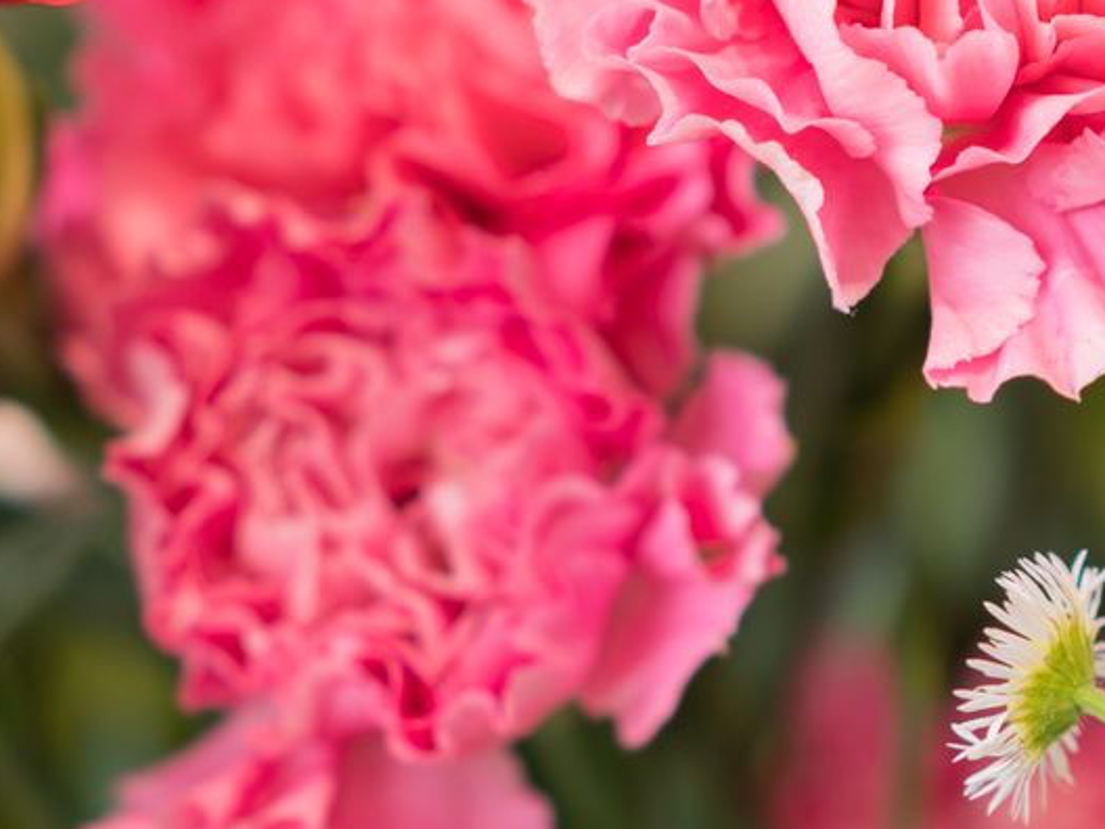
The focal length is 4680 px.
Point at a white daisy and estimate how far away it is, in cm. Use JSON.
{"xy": [1032, 679], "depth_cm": 28.2}
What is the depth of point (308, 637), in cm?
32.5
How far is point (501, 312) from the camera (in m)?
0.33
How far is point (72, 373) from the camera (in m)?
0.35
